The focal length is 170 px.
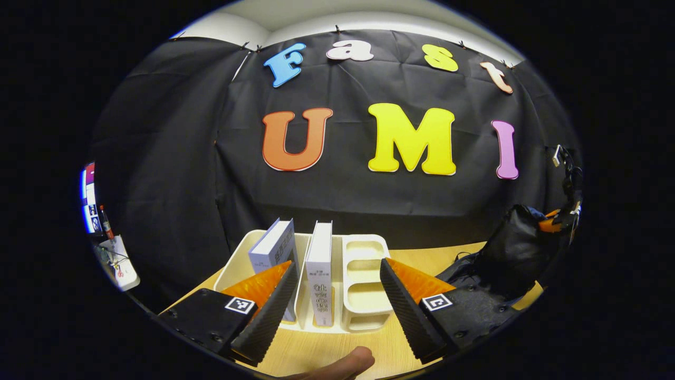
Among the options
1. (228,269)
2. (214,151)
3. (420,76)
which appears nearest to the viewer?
(228,269)

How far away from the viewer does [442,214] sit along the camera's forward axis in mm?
541

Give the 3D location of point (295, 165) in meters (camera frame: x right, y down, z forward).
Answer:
(-0.159, -0.118, 0.626)

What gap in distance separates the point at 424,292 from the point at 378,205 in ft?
1.73

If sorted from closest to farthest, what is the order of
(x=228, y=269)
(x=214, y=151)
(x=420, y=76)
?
(x=228, y=269), (x=420, y=76), (x=214, y=151)

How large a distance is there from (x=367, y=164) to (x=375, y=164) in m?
0.03

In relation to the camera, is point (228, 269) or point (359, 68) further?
point (359, 68)

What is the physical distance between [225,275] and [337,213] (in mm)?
452

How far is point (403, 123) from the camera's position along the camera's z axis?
53.7 centimetres

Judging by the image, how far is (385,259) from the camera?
13.8 centimetres

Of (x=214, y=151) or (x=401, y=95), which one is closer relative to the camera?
(x=401, y=95)

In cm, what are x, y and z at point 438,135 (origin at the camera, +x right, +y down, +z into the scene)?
(38.0, -24.1, 50.7)

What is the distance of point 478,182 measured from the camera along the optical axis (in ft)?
1.56

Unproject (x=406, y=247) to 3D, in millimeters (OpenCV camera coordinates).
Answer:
(286, 256, 613)

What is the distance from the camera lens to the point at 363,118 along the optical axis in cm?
57.5

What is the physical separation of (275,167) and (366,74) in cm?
59.5

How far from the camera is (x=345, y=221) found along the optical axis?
2.043ft

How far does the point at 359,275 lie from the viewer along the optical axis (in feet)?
0.92

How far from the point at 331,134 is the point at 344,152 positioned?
9.2 centimetres

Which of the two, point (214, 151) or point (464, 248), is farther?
point (214, 151)

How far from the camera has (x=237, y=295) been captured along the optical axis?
7.0cm

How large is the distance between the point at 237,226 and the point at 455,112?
3.714ft

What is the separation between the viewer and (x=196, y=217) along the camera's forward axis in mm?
569
